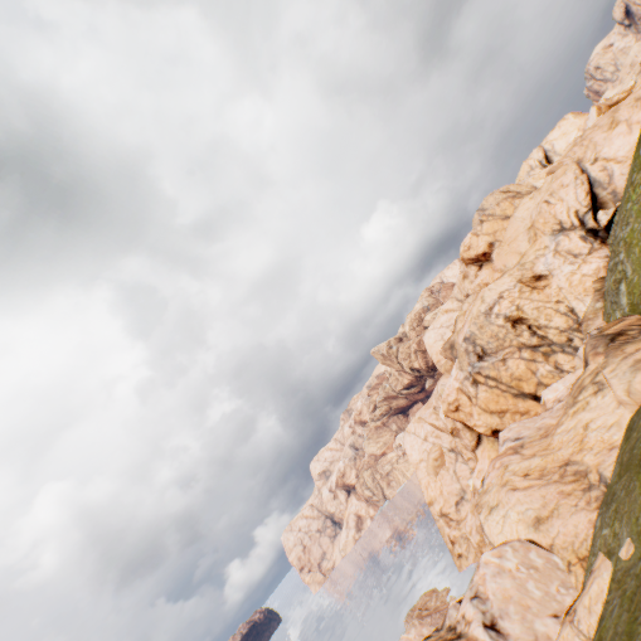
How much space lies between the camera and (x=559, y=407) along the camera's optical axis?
3475 cm

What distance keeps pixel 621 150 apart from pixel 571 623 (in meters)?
46.6

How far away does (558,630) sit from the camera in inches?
730

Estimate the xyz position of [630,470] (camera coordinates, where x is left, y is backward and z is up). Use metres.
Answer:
(-15.17, -19.45, -7.25)

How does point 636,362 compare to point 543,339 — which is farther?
point 543,339

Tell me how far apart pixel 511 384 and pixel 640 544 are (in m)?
34.4

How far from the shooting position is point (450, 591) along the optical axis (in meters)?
63.7

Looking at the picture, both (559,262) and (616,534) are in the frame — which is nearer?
(616,534)

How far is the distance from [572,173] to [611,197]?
5084 millimetres

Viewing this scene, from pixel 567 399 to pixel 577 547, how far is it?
1553 centimetres

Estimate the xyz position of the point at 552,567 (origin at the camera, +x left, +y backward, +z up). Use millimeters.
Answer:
(-12865, -22131, -13517)

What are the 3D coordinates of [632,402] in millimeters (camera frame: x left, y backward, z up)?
(-19166, -24315, -4954)

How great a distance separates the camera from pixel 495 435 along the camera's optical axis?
5258cm

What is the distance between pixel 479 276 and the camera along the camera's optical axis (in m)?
68.4

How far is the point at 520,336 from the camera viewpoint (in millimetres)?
47529

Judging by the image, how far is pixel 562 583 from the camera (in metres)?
21.1

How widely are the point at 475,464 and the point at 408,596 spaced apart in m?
36.3

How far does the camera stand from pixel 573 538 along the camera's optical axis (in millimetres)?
22714

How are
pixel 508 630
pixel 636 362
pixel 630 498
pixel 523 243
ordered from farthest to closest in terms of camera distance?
pixel 523 243 > pixel 636 362 > pixel 508 630 > pixel 630 498

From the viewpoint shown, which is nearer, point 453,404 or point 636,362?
point 636,362

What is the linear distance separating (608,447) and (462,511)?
53.4 meters

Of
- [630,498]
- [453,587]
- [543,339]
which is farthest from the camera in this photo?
[453,587]

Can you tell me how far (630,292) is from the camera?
108 ft
